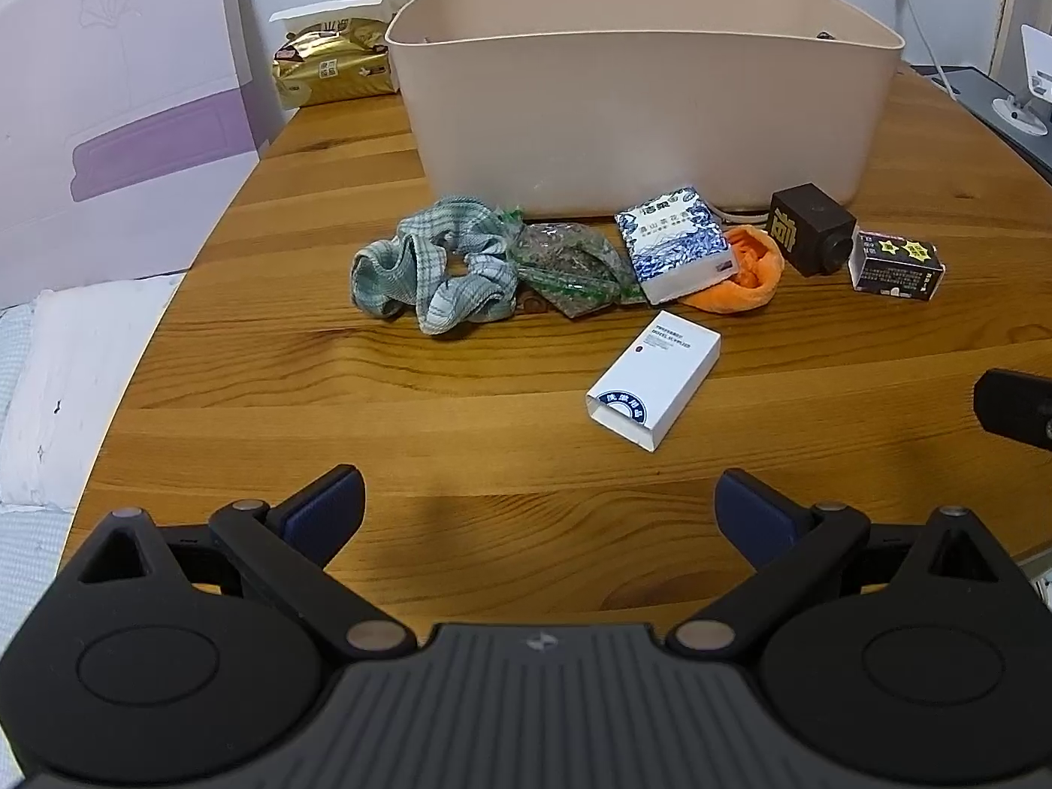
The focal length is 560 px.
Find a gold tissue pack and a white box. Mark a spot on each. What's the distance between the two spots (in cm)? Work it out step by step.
Gold tissue pack: at (334, 52), depth ≈ 48.6 cm
White box: at (647, 388), depth ≈ 22.3 cm
Difference across the image ≈ 39.6 cm
Depth difference = 48.6 - 22.3 = 26.3 cm
Total distance = √(difference across the image² + depth difference²) = √(39.6² + 26.3²) = 47.5 cm
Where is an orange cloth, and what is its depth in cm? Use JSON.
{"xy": [760, 259], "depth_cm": 27.3}
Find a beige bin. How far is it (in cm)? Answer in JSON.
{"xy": [584, 89], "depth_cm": 25.6}
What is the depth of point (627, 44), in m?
0.236
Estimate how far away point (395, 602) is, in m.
0.182
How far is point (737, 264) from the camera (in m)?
0.256
